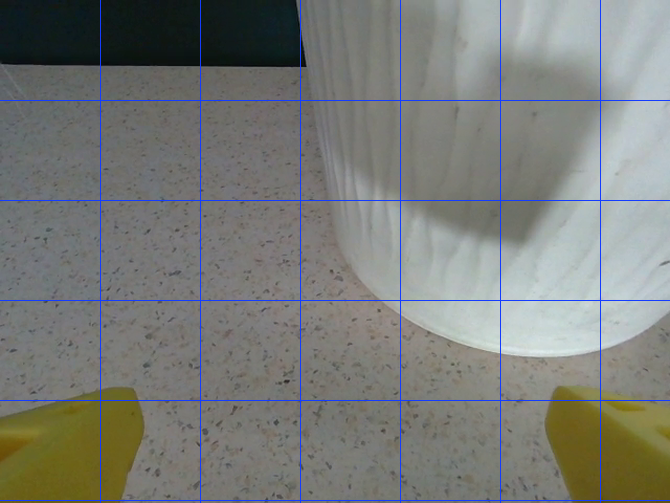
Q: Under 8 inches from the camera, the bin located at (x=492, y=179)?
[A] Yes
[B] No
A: A
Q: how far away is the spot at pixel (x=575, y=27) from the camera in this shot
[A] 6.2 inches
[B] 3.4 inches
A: B
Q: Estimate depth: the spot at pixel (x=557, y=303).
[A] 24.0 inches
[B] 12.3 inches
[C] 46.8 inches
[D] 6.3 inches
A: D
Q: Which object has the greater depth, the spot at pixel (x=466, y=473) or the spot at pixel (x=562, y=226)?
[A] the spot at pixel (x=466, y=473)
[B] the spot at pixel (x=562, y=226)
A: A
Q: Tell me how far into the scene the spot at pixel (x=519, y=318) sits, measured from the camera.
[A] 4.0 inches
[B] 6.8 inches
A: B
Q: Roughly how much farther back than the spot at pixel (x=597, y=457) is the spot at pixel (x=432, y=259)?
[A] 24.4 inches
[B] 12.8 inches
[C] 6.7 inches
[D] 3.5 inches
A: D
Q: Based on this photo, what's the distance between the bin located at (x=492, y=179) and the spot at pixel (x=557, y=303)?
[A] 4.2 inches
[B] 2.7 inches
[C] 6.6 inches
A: B
